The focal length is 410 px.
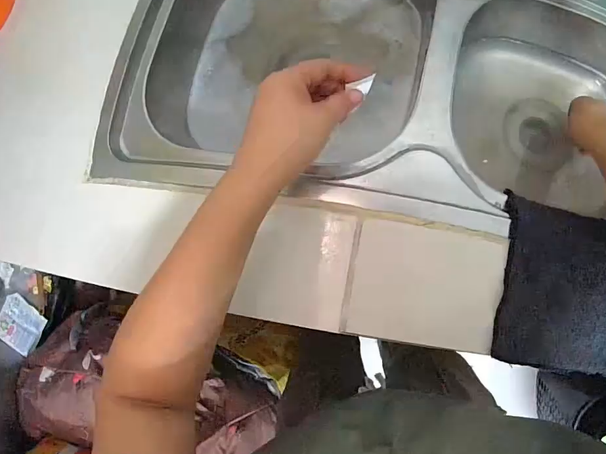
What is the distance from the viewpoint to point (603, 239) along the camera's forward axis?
32.9 cm

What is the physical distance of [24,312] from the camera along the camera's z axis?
0.851m

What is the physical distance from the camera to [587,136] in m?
0.354

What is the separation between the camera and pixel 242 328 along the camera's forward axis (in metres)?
0.992

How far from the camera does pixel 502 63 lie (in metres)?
0.502

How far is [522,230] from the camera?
342 millimetres

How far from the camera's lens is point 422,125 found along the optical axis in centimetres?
38.2

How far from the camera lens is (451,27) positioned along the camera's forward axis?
1.254ft
